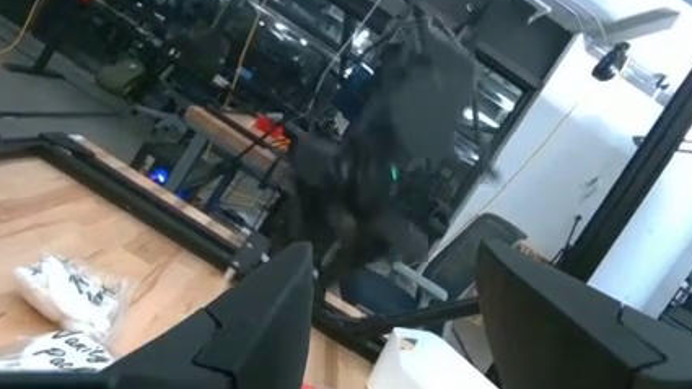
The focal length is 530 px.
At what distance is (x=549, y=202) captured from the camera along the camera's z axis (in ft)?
14.677

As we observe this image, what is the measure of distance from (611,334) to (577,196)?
4815 millimetres

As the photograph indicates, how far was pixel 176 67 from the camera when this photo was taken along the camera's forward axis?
13.493ft

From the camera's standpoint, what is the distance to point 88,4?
3901mm

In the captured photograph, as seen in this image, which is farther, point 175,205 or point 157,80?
point 157,80

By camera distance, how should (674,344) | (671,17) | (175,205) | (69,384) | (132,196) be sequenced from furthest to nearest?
(671,17) > (175,205) > (132,196) > (674,344) > (69,384)

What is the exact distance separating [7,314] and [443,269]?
216.8 centimetres

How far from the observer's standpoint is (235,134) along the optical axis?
80.31 inches

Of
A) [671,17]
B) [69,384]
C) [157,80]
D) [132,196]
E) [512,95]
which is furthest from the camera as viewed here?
[512,95]

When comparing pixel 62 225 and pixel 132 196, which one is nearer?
pixel 62 225

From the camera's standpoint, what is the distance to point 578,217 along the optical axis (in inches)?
176.47

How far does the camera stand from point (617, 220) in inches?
29.16

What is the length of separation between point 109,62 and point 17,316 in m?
4.186

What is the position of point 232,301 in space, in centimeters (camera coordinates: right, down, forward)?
(-1.6, 1.5, 7.7)

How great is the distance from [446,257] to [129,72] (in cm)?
301.7

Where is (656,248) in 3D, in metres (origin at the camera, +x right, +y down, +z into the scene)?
(2.464, 0.424, 4.139)

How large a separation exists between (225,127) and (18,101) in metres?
2.205

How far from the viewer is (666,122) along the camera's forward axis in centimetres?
72.8

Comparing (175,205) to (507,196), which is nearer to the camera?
(175,205)

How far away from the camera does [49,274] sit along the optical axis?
1.424 ft

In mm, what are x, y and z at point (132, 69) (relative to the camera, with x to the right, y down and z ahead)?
(-1684, -993, 4139)

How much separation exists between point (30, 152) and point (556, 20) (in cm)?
455.0

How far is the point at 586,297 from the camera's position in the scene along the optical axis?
7.7 centimetres
